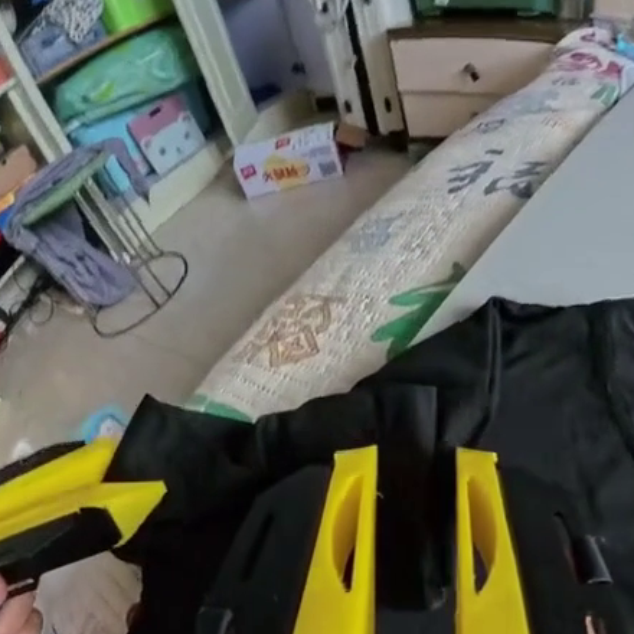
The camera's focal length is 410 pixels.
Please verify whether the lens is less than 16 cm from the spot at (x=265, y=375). Nope.
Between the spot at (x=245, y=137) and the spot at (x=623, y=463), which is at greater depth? The spot at (x=245, y=137).
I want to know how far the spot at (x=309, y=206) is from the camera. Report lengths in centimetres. 163.8 cm.
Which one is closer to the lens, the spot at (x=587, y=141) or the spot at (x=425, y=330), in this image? The spot at (x=425, y=330).
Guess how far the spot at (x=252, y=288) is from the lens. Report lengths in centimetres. 136.4 cm.
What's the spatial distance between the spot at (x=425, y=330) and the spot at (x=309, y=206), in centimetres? 143.3 cm.
